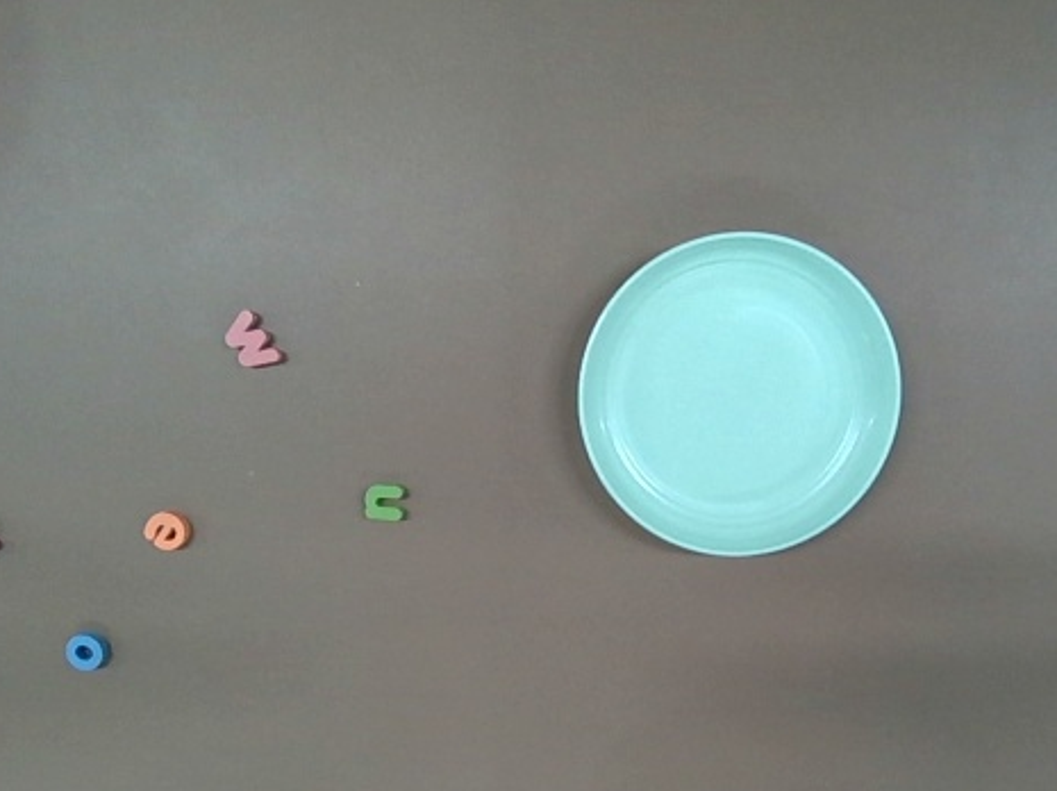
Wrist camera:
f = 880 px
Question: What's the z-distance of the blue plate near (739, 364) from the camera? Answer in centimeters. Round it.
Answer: 55 cm

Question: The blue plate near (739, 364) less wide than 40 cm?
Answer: Yes

